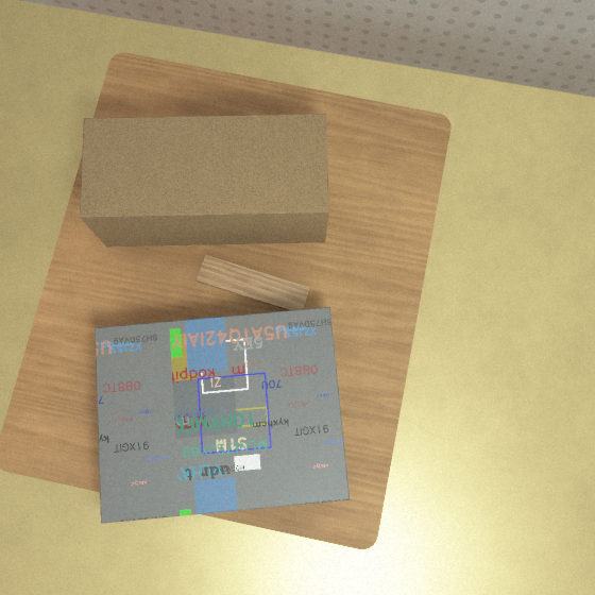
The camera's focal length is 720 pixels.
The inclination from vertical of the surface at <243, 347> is 90 degrees.
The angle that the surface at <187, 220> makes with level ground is 90 degrees.
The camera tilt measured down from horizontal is 78 degrees.
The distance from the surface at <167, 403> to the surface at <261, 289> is 5 in.
